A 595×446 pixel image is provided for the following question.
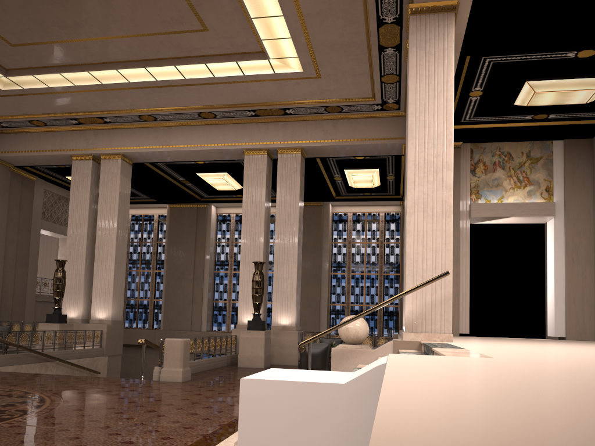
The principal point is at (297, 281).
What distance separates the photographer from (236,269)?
2290cm

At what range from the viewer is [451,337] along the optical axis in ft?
25.2

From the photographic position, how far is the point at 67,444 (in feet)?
15.4

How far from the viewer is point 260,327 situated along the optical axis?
13.4 meters

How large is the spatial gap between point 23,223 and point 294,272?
10736 mm

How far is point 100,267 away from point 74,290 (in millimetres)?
1119

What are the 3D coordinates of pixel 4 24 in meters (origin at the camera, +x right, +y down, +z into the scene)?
(-6.35, -5.59, 11.12)

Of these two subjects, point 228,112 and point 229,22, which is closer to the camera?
point 229,22

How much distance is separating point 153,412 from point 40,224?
15.8m

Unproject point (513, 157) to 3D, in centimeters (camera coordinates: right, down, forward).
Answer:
(594, -341, 1405)

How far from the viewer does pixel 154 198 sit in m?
22.2

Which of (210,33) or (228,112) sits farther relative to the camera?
(228,112)

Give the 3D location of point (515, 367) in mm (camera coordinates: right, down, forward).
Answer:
(1207, 478, 2838)

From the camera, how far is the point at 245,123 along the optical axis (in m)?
15.4

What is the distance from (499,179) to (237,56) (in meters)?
7.67

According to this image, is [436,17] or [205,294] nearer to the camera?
[436,17]

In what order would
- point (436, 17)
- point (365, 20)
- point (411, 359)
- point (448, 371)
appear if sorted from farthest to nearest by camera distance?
1. point (365, 20)
2. point (436, 17)
3. point (411, 359)
4. point (448, 371)

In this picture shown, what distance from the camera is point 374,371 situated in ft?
10.2

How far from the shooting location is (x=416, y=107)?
811cm

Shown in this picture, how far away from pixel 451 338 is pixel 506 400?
6.45 metres

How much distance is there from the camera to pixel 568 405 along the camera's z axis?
145 cm

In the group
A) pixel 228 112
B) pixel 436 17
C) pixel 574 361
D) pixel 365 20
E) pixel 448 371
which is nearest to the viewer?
pixel 448 371

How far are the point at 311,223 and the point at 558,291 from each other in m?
10.7
